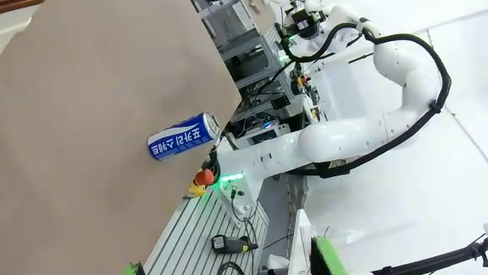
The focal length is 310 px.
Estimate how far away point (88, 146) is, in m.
0.472
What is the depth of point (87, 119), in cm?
48.3
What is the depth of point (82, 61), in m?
0.500
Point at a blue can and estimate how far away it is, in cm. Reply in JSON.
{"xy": [200, 129], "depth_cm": 52.5}
